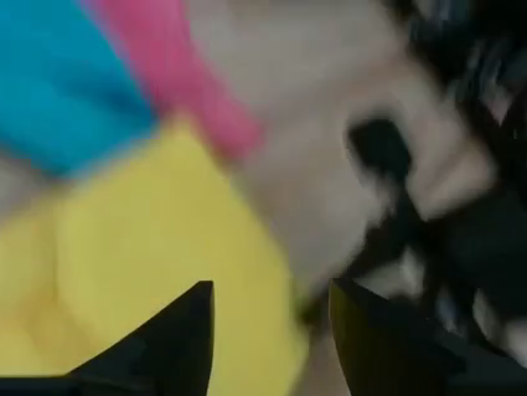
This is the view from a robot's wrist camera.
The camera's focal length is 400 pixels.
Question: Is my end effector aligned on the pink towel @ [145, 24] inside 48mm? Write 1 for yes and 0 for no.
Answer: 0

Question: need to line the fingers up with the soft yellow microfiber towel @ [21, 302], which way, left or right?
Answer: left

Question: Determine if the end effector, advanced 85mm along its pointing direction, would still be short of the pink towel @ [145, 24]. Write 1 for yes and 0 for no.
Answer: 1

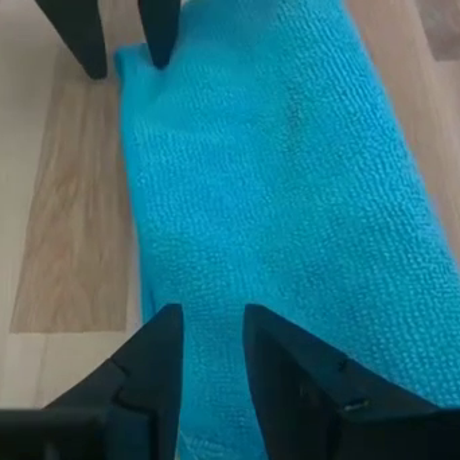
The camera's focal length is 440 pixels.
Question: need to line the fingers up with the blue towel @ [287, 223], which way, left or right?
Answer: right

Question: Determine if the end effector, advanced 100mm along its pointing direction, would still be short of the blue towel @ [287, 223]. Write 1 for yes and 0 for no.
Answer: 0

